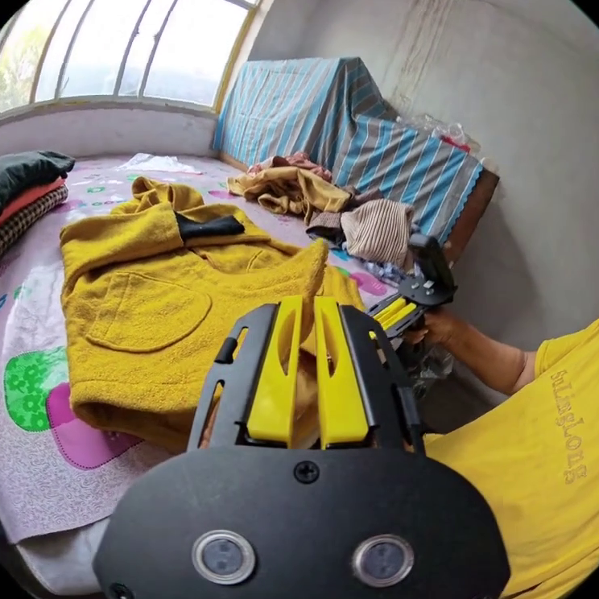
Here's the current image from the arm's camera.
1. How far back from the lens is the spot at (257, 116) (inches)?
59.0 inches.
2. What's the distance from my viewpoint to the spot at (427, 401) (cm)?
145.0 centimetres.
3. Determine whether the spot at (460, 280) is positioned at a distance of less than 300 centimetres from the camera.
Yep.
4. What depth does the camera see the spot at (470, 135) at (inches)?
40.9 inches.
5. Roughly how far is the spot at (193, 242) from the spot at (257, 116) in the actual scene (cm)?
166.8 centimetres.
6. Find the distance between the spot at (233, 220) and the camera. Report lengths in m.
0.666 metres.
